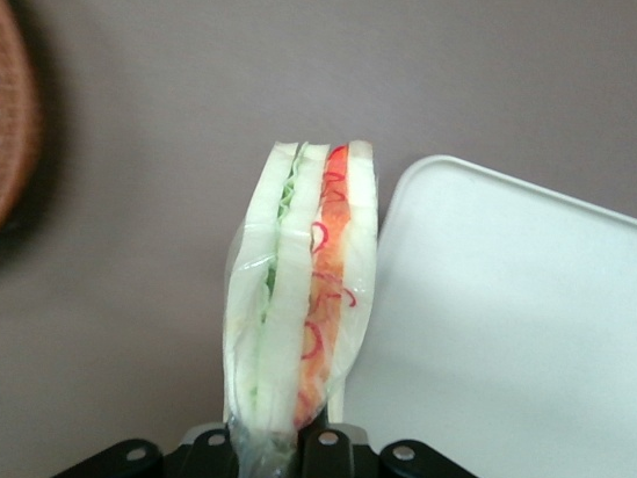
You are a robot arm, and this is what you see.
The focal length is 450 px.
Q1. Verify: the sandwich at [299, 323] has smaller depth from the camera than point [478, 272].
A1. Yes

